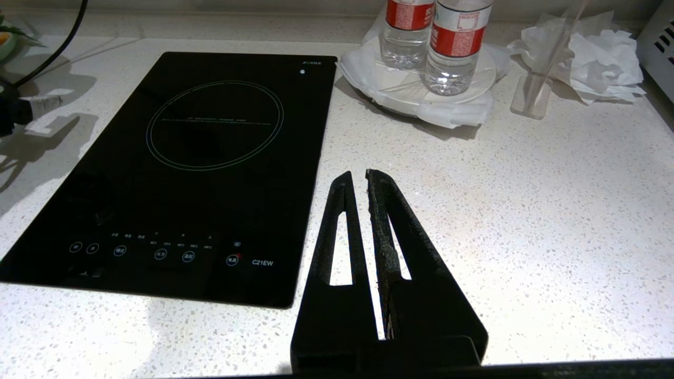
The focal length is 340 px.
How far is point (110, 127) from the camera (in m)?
0.46
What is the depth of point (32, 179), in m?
0.41
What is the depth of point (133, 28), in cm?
60.6
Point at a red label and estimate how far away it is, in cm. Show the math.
Position in the image: (455, 43)
Endpoints: (430, 39), (480, 43)
Span in the image = √((480 - 430)² + (43 - 39)²) = 50 px
True span ≈ 5.7 cm
Distance = focal length × true span / span in the image = 340 × 5.7 / 50 = 38.8 cm
